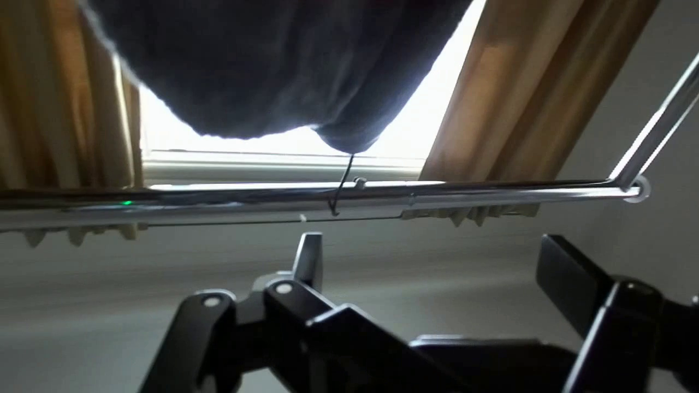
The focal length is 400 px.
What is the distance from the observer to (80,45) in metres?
0.883

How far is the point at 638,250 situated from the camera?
65.73 inches

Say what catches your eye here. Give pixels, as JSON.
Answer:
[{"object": "top rod", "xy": [273, 202]}]

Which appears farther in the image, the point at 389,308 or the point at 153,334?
the point at 389,308

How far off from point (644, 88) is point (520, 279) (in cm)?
98.3

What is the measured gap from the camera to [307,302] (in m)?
0.106

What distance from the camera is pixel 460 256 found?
1.964m

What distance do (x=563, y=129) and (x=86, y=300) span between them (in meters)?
1.823

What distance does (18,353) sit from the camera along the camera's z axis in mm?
1283

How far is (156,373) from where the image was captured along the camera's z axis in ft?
0.268

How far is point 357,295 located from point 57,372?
3.478 feet

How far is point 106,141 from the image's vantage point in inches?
38.87

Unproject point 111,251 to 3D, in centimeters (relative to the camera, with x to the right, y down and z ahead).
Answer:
(-85.4, 18.8, 142.3)

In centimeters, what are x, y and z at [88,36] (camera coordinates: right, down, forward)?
(-56.0, -34.4, 85.2)

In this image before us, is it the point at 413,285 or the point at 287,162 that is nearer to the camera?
the point at 287,162

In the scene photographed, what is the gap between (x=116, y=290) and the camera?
149.3 centimetres

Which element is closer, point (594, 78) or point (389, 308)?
point (594, 78)

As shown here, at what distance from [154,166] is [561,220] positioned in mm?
1731
